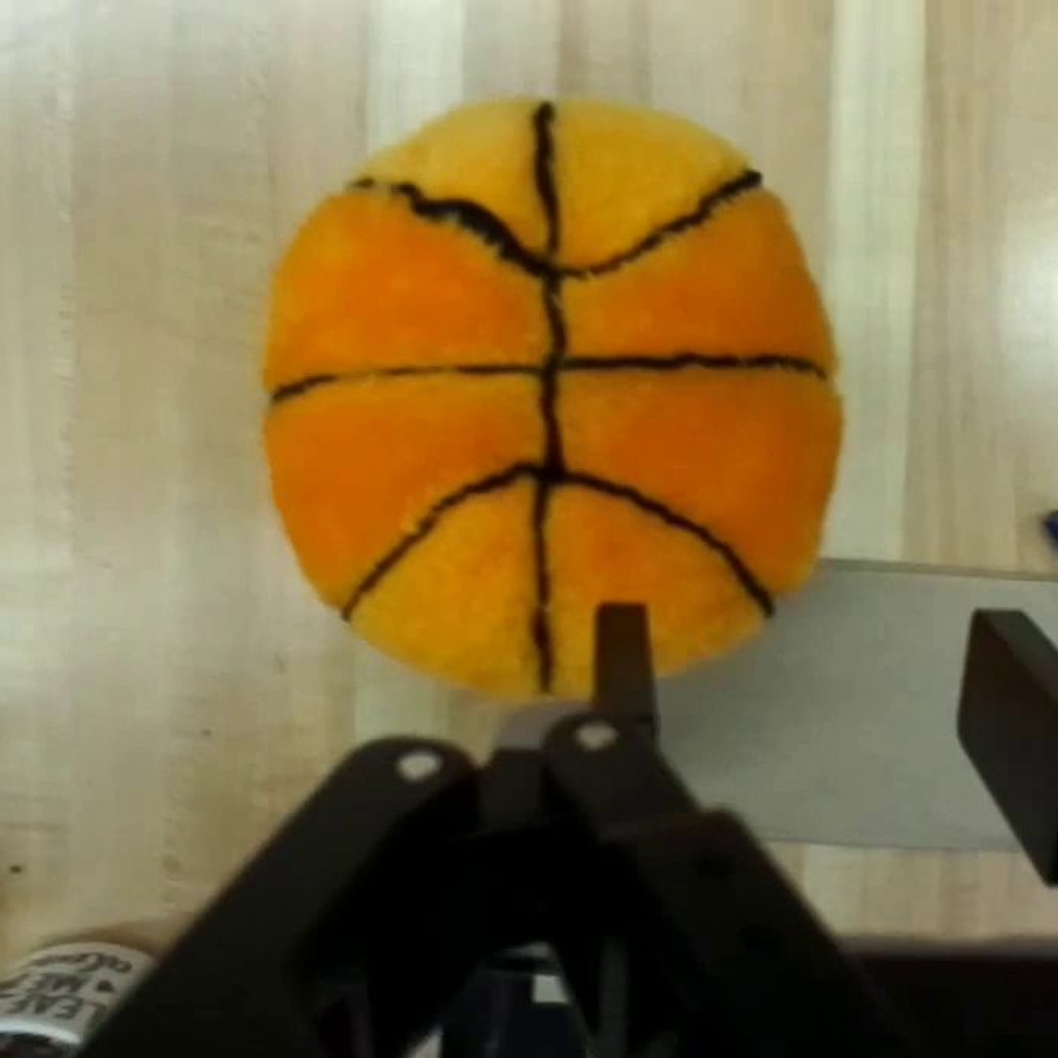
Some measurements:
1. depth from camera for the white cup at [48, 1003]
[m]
0.274 metres.
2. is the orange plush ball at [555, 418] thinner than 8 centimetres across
No.
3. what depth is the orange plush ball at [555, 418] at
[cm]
21.7 centimetres.
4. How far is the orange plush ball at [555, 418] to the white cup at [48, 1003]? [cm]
19.3 centimetres.
